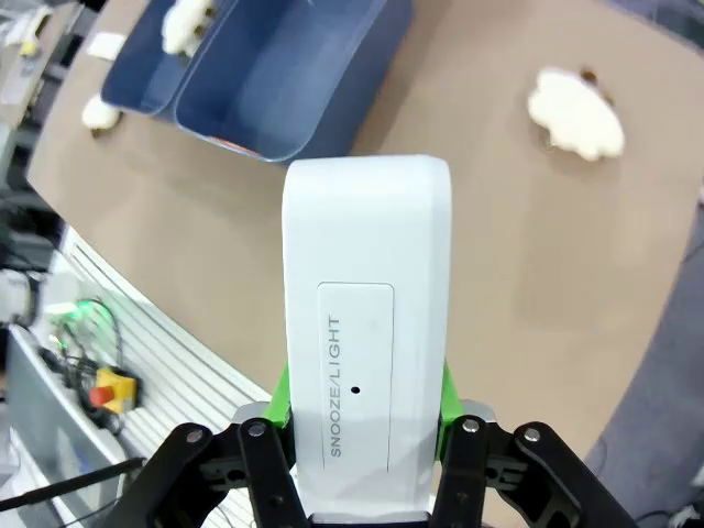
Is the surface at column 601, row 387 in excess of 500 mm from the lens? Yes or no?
No.
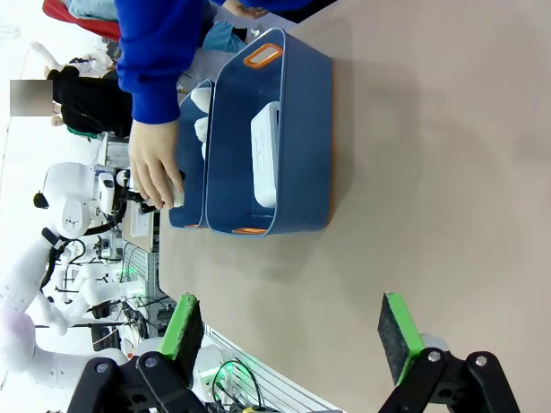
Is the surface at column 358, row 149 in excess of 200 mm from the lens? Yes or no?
Yes.
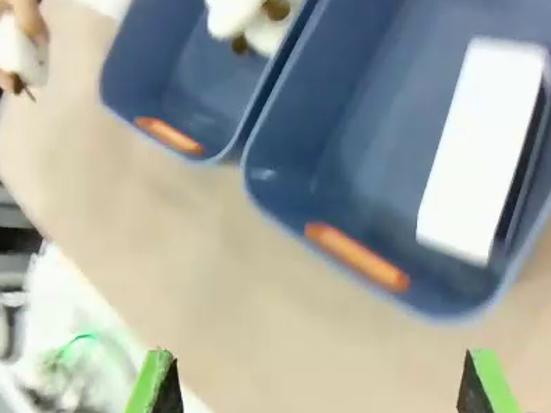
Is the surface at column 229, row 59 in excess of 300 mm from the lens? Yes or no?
Yes.
